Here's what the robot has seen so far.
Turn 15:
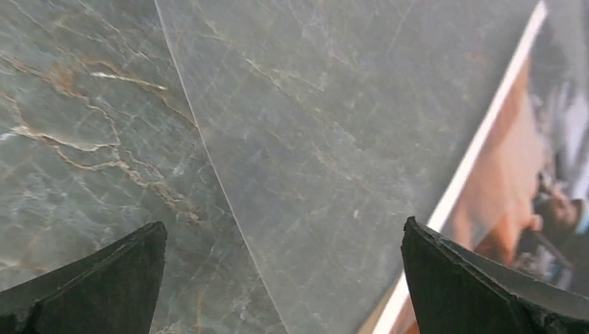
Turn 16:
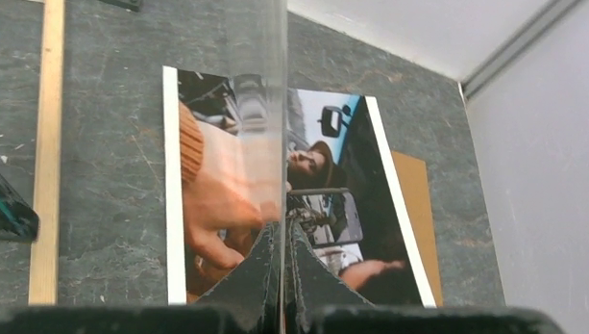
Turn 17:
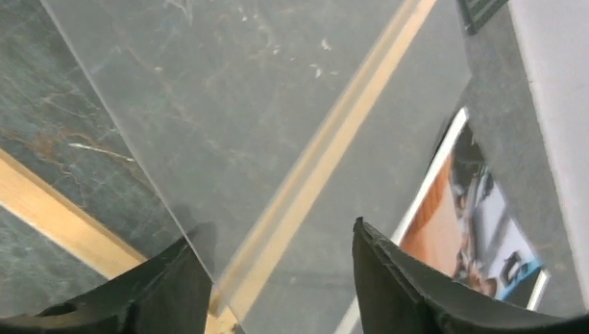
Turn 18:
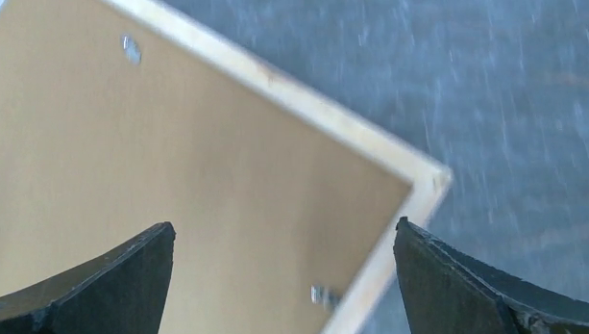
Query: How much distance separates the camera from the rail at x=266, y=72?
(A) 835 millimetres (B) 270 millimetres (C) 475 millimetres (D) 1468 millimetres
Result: B
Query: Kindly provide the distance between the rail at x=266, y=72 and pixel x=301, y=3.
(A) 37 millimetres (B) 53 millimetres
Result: B
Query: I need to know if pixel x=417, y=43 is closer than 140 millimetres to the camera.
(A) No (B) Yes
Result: A
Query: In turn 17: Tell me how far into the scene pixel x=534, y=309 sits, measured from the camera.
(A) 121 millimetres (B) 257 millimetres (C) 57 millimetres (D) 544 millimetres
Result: D
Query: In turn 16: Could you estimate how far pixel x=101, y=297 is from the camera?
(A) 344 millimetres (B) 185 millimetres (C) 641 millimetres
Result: A
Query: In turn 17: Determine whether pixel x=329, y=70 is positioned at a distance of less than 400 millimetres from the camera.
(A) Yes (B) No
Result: A
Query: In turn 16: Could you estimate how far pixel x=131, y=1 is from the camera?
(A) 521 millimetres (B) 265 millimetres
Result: A
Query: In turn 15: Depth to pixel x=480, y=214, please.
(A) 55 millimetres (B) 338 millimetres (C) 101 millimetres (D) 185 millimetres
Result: B
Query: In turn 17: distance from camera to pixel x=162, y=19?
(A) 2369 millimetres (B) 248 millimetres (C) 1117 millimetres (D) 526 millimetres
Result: B
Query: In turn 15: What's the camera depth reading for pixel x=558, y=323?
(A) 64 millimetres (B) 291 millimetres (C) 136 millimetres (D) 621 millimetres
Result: A
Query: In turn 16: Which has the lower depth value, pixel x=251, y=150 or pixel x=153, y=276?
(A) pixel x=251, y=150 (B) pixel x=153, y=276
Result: B
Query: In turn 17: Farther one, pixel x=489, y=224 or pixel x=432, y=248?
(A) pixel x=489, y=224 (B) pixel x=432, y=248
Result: A
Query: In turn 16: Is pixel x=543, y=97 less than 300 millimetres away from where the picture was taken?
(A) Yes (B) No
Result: B
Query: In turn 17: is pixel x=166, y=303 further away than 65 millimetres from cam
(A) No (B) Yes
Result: B
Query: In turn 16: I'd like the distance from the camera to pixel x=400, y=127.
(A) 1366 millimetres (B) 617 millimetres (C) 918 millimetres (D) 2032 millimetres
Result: B
